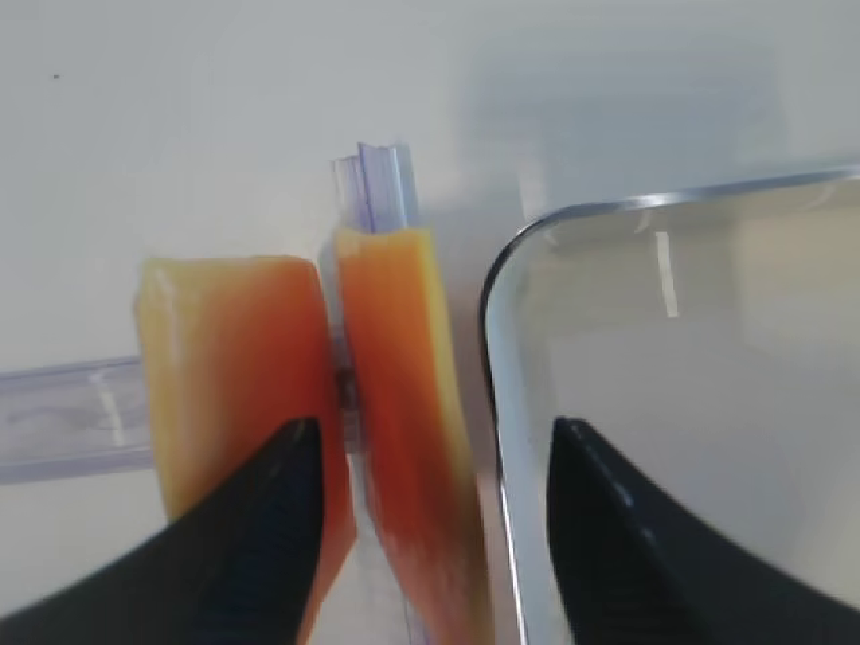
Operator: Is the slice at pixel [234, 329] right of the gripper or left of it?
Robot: left
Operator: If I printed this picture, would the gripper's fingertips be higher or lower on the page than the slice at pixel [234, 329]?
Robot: lower
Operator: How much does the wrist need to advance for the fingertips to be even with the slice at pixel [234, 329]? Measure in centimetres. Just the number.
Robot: 0.9
